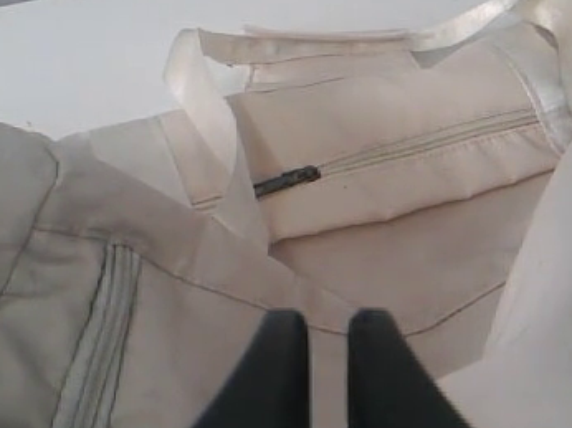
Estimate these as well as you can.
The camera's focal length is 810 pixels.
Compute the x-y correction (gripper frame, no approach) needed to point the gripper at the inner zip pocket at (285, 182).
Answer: To line the gripper up with the inner zip pocket at (285, 182) in its own frame, it should move 0.7 inches to the left and 3.9 inches down.
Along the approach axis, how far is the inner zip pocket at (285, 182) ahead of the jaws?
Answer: The remaining forward travel before the fingers are even with the inner zip pocket at (285, 182) is 12.0 inches.
